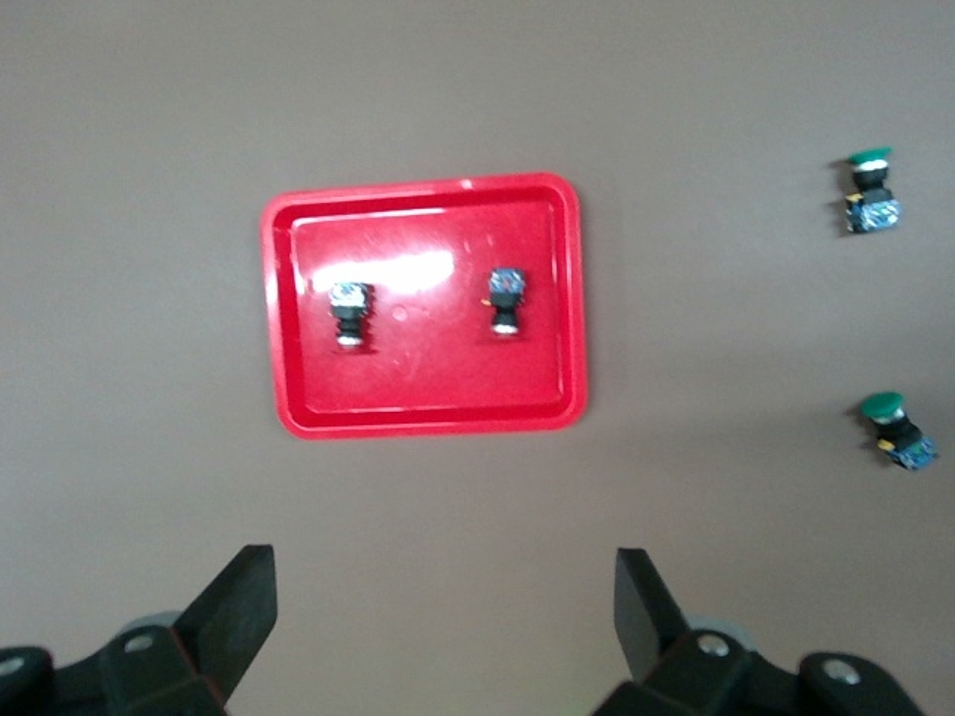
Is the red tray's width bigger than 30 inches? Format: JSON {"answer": false}
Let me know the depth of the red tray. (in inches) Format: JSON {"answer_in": 25.2}
